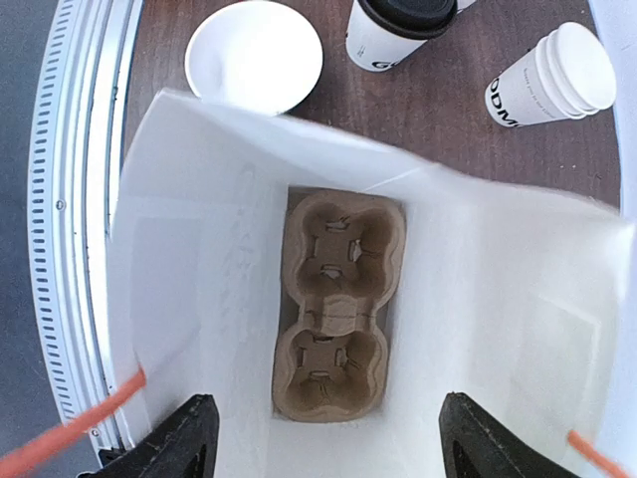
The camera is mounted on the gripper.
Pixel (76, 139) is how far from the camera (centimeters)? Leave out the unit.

28.4

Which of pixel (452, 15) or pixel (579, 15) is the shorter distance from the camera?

pixel (452, 15)

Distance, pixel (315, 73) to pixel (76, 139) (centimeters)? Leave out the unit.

26.0

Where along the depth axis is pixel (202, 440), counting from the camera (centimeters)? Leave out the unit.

8.3

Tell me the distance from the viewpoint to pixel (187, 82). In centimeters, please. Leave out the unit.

30.1

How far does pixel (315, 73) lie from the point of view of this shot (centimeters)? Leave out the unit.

26.0

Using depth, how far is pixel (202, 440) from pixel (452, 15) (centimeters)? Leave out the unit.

31.1

